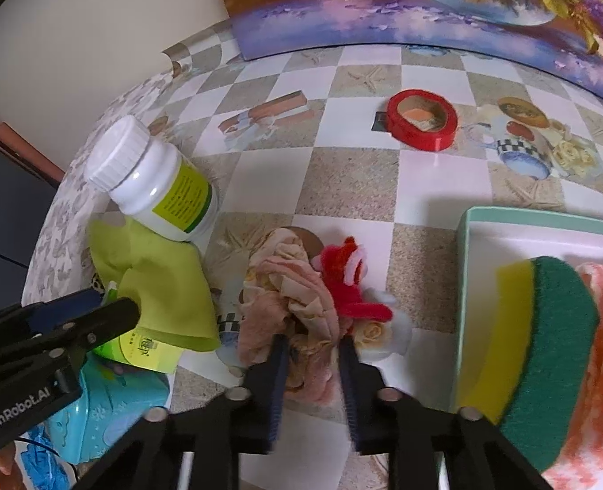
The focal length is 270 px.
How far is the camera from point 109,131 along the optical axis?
137 mm

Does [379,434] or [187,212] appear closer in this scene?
[379,434]

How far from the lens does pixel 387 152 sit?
182mm

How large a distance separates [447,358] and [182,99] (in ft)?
1.390

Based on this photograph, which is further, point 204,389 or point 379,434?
point 204,389

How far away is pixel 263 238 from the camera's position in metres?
0.186

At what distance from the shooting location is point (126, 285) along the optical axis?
0.137 m

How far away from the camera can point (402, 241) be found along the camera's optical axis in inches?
6.07

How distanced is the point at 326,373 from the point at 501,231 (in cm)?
12.7

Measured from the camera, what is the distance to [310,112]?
22.2cm

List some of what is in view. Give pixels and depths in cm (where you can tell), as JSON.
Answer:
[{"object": "crumpled pink floral cloth", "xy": [292, 287], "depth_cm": 11.5}, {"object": "yellow-green sponge", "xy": [544, 349]}, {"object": "red plush toy", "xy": [349, 278], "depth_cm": 13.2}, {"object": "teal tray", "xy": [464, 278], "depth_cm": 10.6}, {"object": "red tape roll", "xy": [422, 119], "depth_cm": 18.4}]

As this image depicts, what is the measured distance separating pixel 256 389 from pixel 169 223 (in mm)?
138

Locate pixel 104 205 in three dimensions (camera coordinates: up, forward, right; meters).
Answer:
(0.060, 0.290, -0.263)

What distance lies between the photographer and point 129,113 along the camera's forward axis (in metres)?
0.399

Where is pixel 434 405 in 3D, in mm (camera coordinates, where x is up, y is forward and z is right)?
(-84, 113, 71)

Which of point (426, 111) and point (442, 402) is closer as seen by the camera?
point (442, 402)

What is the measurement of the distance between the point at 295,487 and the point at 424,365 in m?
0.108

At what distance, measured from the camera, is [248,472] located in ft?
0.411
